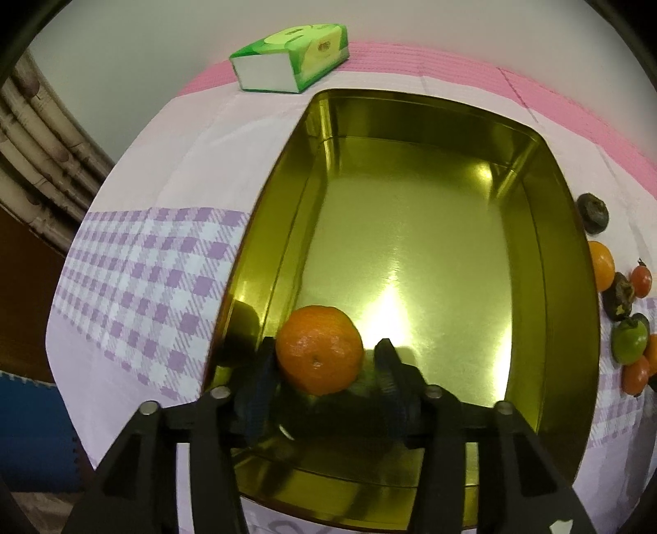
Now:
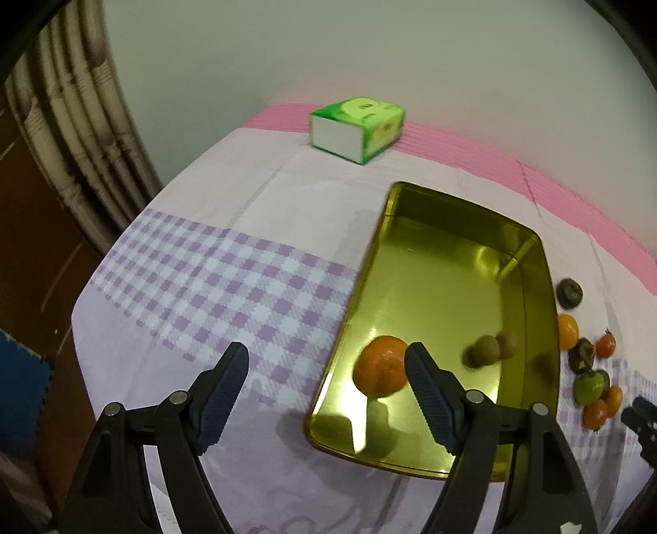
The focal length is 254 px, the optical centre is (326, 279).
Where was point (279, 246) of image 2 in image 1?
[196, 212]
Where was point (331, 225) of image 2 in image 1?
[258, 168]
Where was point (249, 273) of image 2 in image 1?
[168, 253]
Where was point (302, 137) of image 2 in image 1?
[235, 86]
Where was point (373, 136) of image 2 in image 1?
[306, 57]
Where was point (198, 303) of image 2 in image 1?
[127, 302]
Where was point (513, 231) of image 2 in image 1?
[506, 134]
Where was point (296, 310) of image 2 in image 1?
[217, 287]
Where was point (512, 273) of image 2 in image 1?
[512, 190]
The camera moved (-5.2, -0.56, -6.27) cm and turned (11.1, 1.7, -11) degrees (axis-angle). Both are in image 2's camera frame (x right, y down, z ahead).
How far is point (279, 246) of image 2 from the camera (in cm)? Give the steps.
Match in image 1: (196, 212)
Lens distortion: too large to triangulate
Estimated depth ≈ 24.7 cm
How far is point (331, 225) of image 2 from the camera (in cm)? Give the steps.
Match in image 1: (258, 168)
Lens distortion: too large to triangulate
Estimated depth ≈ 26.3 cm
